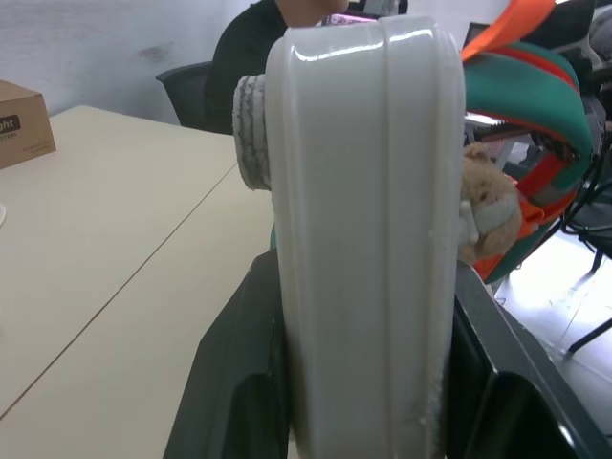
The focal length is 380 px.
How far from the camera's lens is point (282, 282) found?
0.063m

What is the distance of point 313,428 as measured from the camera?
0.211ft

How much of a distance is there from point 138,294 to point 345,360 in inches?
13.83

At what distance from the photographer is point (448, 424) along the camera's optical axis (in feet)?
0.206

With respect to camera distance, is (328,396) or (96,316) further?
(96,316)

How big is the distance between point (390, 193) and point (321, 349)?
27 millimetres

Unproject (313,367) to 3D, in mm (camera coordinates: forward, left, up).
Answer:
(64, -1, -23)

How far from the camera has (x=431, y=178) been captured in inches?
2.30

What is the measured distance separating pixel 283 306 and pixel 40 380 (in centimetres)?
31.4

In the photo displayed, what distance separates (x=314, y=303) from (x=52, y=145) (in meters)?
0.692

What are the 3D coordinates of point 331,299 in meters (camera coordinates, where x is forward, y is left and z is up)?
(0.059, -0.004, -0.011)

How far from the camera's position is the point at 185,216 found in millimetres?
476

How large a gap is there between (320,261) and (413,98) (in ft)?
0.095

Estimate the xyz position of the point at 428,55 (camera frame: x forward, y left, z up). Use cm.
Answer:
(5.7, -1.9, 2.7)

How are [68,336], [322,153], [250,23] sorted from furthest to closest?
[250,23]
[68,336]
[322,153]

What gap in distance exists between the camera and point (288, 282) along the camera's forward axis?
6.1 centimetres

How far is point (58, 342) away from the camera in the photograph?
312mm

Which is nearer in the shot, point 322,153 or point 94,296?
point 322,153

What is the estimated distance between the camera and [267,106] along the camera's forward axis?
0.061 m

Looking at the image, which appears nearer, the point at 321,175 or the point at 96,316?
the point at 321,175

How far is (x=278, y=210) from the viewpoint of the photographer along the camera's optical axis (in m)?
0.061

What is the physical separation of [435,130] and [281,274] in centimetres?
3.3

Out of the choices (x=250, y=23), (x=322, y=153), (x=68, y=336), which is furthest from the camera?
(x=250, y=23)
